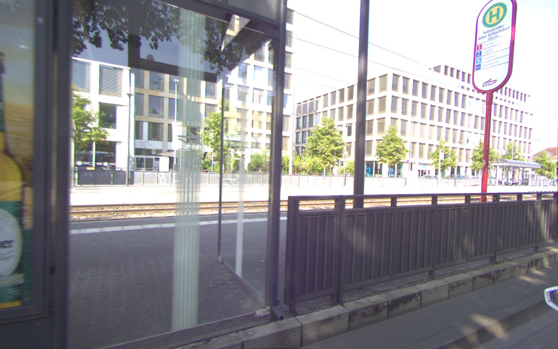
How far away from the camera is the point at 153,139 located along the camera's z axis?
137 ft

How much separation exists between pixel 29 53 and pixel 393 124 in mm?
44457

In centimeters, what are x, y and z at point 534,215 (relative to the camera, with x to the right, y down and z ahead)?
(419, 62, 474)

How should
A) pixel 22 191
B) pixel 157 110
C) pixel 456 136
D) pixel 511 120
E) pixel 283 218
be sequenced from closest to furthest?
pixel 22 191, pixel 283 218, pixel 157 110, pixel 456 136, pixel 511 120

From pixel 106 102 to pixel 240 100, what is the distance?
1.42 m

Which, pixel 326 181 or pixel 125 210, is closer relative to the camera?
pixel 125 210

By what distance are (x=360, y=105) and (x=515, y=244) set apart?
12.2 feet

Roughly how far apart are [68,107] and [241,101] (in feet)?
5.20

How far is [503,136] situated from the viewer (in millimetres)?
72238

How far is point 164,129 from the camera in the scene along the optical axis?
1670 inches

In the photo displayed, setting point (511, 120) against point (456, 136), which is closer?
point (456, 136)

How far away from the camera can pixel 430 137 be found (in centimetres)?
5759

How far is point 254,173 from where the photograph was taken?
18532mm

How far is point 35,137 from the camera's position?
1.52m

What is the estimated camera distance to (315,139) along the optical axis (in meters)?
35.5

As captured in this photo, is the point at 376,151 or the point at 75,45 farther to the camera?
the point at 376,151

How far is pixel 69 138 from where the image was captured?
1.55 meters

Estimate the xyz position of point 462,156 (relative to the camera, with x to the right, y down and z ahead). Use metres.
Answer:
(40.19, -4.38, 63.28)

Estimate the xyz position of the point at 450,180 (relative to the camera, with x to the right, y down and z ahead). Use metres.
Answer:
(17.74, 0.35, 29.94)

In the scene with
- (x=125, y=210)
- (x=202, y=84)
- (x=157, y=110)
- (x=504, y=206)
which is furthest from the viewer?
(x=157, y=110)

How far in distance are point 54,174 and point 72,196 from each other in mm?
141

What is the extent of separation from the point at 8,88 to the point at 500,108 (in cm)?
9015

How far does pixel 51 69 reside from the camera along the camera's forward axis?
1.52 meters
